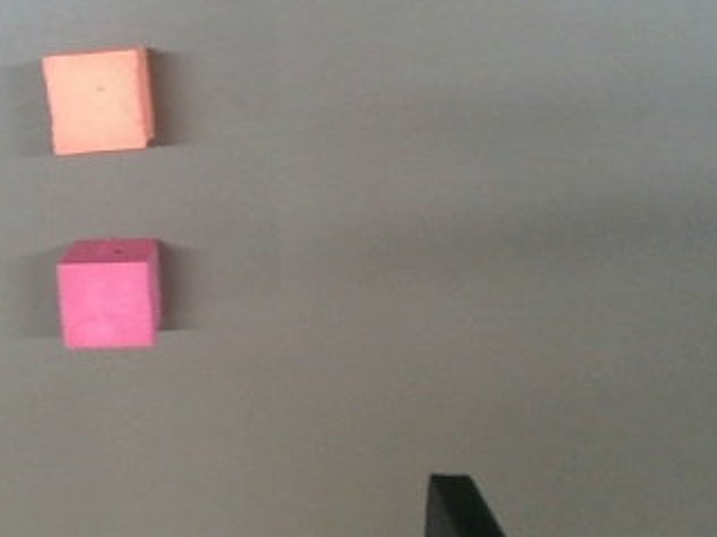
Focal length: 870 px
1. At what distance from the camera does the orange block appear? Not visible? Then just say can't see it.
About 52.8 cm.
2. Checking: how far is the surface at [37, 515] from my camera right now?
About 66.3 cm.
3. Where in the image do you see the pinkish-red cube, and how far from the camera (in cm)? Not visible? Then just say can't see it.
[111, 295], 56.3 cm
